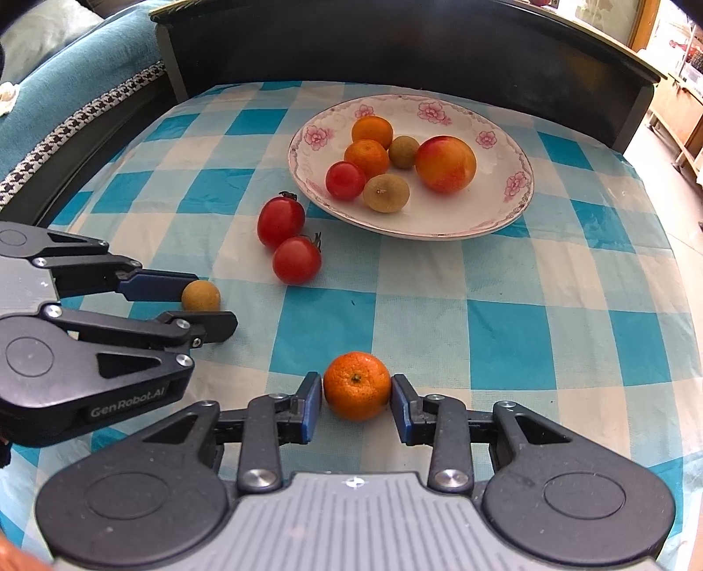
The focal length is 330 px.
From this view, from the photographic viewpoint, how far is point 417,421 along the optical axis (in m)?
0.095

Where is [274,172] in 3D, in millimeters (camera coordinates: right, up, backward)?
(-66, 112, -253)

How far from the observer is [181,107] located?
32.6 cm

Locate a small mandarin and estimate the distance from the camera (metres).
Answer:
(357, 385), 0.129 metres

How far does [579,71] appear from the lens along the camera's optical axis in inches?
8.68

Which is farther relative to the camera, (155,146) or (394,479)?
(155,146)

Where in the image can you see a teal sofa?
(66, 66)

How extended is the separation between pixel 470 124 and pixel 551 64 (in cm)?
14.9

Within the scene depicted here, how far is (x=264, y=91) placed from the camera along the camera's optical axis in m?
0.334

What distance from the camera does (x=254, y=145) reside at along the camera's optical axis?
27.4cm

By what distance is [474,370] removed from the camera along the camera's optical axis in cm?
17.1

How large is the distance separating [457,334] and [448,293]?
28 millimetres

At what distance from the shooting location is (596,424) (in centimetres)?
14.6

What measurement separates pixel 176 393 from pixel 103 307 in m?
0.143

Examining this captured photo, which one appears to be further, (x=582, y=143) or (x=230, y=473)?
(x=582, y=143)

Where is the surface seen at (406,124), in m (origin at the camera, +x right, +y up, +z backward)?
(0.048, 0.167, -0.265)

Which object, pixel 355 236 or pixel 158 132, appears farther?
pixel 158 132

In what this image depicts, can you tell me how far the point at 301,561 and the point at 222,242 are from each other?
8.54 inches

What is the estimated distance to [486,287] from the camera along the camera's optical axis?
19.7 cm
